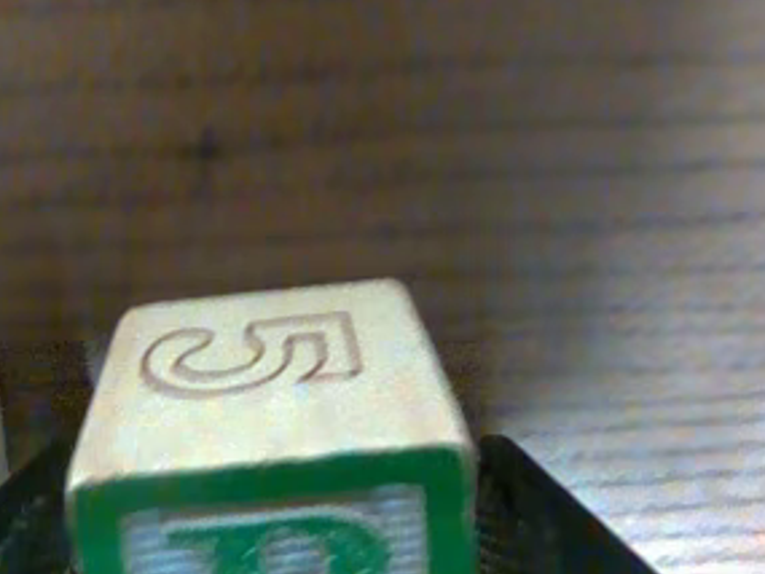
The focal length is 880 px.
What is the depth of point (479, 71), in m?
0.086
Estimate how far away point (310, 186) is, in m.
0.089
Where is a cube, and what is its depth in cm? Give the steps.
Position in the image: (275, 451)
Edges: (71, 472), (473, 472)
Apparent span = 473 - 71 = 402 px
True span ≈ 3.1 cm
Depth = focal length * true span / apparent span = 880 * 3.1 / 402 = 6.8 cm
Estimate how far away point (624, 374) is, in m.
0.096
